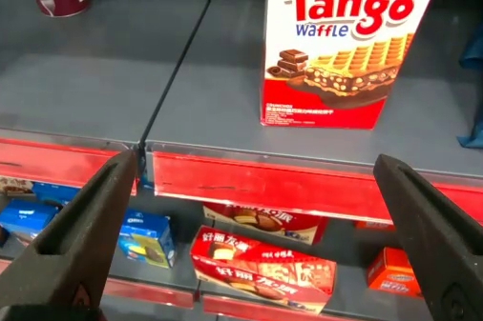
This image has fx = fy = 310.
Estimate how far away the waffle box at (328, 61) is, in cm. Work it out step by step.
Physical size ~ 9.7 cm
Opposite edges: (264, 59), (400, 64)
Size in pixels = sqrt((400 - 264)**2 + (64 - 59)**2) = 136 px
Depth = focal length * physical size / size in pixels = 310 * 9.7 / 136 = 22.1 cm
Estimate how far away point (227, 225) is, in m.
0.644
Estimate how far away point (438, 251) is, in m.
0.084
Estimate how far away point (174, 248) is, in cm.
59.9
